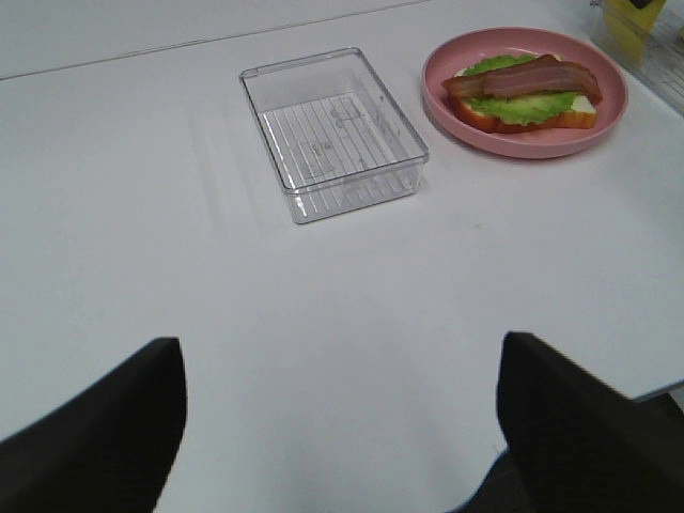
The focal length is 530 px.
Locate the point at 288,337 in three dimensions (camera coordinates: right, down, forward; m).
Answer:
(-0.039, 0.079, 0.399)

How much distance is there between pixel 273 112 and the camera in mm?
579

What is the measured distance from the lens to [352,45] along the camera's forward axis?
0.665 meters

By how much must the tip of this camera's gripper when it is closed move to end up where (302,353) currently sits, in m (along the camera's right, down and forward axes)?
(-0.027, 0.057, 0.269)

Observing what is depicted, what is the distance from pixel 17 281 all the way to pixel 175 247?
127mm

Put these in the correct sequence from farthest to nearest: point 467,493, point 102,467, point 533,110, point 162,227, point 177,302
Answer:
point 533,110
point 162,227
point 177,302
point 467,493
point 102,467

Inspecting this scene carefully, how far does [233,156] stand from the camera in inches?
20.97

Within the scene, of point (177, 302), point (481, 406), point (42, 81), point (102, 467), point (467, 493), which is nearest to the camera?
point (102, 467)

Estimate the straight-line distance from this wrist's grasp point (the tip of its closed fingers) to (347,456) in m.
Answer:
0.248

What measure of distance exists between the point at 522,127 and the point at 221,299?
0.335 metres

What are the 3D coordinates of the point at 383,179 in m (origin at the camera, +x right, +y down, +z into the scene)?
(0.038, -0.048, 0.467)

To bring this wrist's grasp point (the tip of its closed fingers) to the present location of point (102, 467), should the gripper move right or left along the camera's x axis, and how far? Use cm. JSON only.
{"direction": "left", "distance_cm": 3.6}

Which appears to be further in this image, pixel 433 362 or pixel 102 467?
pixel 433 362

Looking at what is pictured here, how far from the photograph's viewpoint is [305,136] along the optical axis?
55.2 cm

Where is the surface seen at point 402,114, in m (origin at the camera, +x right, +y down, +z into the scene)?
(0.058, -0.111, 0.494)

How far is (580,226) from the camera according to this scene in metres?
0.465

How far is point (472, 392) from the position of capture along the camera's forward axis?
36.9 cm

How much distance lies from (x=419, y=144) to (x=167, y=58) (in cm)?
36.2

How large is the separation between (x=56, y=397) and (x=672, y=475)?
0.398 m

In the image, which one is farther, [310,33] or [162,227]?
[310,33]

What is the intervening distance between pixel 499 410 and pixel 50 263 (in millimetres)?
432

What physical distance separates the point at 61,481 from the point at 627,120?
613 millimetres

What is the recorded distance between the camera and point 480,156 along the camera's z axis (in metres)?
0.526

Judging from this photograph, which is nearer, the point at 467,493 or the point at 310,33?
the point at 467,493

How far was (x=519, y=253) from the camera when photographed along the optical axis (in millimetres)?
446

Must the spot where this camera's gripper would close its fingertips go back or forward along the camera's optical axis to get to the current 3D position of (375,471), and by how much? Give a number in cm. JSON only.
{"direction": "forward", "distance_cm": 21.5}

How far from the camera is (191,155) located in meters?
0.535
